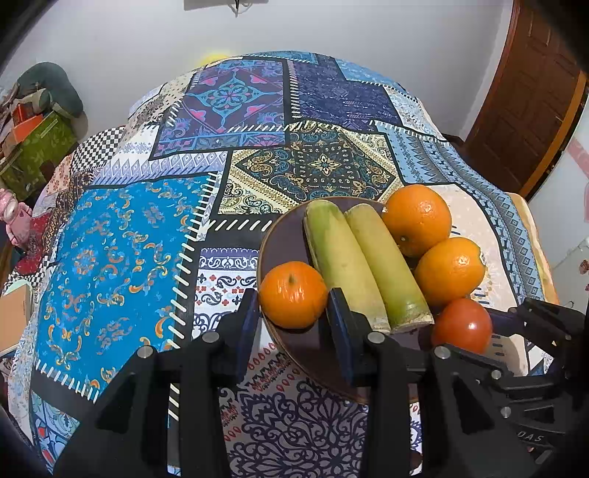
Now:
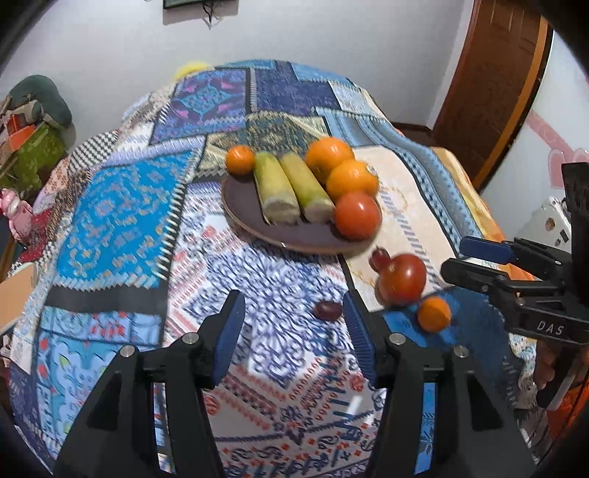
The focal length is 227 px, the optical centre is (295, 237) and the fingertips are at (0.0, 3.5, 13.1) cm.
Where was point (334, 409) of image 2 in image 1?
out of view
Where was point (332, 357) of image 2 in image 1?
out of view
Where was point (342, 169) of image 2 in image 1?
[446, 254]
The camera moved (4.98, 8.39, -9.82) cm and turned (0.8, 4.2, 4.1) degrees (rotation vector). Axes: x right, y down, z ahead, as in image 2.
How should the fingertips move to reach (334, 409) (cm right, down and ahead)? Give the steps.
Same point in image 1: out of view, so can't triangulate
Estimated depth ≈ 12.2 cm
Right of the camera ≈ 2.7 cm
Down from the camera ≈ 12.0 cm
Offset = (right, down, depth) - fingertips = (2.7, 12.0, 12.2) - (0.0, 3.5, 13.1) = (2.7, 8.5, -0.9) cm
Is that point where the fingertips would close? no
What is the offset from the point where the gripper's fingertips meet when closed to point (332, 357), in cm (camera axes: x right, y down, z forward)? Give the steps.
Same point in image 1: out of view, so can't triangulate
Estimated depth ≈ 15.3 cm
Right of the camera ≈ 2.8 cm
Down from the camera ≈ 9.2 cm
Offset = (right, down, depth) - fingertips = (2.8, 9.2, 15.3) - (0.0, 3.5, 13.1) = (2.8, 5.7, 2.2) cm
Is that point where the fingertips would close? no
